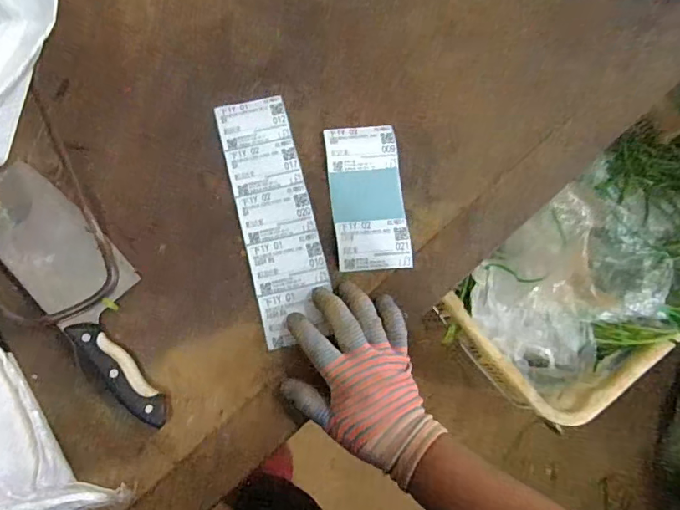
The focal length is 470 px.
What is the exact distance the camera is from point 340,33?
520mm

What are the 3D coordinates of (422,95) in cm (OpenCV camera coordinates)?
(8.7, -17.3, 52.4)

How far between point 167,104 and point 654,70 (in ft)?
1.75

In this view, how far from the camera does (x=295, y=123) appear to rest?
1.594 feet

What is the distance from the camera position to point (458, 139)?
1.703 ft

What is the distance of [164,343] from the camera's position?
427mm

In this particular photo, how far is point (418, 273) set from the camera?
0.47 metres

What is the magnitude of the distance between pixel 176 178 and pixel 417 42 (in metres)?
0.31

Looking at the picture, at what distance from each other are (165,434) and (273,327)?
0.14m

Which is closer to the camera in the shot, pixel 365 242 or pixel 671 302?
pixel 365 242

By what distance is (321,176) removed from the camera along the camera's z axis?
0.48 meters

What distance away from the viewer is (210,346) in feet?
1.43

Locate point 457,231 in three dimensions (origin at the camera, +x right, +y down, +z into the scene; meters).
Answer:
(0.114, -0.024, 0.489)

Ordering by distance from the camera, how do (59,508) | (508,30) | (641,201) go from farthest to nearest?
1. (641,201)
2. (508,30)
3. (59,508)

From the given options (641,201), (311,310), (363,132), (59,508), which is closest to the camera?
(59,508)

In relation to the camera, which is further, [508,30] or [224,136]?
[508,30]

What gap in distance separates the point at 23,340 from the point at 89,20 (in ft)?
1.15

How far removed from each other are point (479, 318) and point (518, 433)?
1.605 feet

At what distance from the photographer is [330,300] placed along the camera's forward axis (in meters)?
0.43

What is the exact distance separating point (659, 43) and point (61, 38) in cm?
66.4

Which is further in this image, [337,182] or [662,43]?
[662,43]

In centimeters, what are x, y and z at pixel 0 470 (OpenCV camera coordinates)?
(-21.6, 13.7, 27.6)

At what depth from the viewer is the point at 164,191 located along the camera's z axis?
45.9 centimetres
